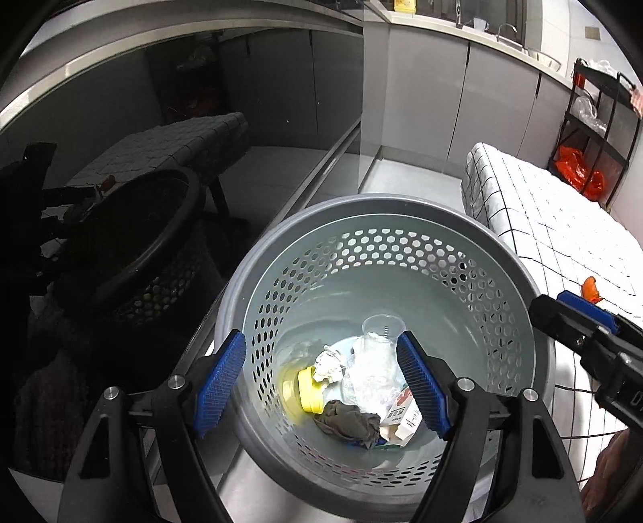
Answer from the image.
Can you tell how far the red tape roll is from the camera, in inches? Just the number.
Not in frame
Give a pixel on a yellow lid, and its distance along the optical axis in inches.
x=310, y=389, 12.4 in
Is a grey perforated trash basket in the frame?
Yes
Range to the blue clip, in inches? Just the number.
No blue clip in view
